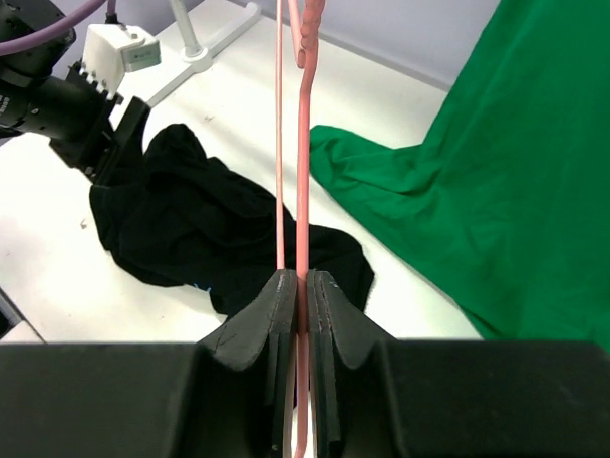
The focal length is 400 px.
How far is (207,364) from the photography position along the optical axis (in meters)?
0.040

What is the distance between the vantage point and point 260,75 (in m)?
0.742

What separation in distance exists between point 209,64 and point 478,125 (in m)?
0.539

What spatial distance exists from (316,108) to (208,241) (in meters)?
0.324

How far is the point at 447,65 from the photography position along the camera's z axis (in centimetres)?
68.2

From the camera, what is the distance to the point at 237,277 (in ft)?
1.587

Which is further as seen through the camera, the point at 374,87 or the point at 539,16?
the point at 374,87

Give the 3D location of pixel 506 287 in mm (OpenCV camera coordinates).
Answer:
(230, 67, 451)

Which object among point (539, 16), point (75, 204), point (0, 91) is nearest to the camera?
point (0, 91)

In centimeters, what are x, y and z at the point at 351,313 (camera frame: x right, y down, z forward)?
(1.1, 2.1, 9.6)

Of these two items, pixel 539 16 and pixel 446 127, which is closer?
pixel 539 16

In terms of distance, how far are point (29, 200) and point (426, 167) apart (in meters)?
0.632

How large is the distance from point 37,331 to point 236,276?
0.291 meters

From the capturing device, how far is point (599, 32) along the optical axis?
284mm

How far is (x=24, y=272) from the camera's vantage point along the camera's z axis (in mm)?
574

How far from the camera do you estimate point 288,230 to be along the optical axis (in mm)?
537

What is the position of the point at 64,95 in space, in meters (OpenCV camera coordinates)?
(-0.220, -0.122, 0.355)

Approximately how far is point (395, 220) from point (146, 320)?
1.172 feet

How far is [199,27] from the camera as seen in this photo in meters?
0.839

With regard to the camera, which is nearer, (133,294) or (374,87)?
(133,294)

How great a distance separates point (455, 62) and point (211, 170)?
1.505 feet

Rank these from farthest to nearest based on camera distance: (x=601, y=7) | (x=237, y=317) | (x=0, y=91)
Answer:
1. (x=0, y=91)
2. (x=601, y=7)
3. (x=237, y=317)

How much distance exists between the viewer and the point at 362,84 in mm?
705
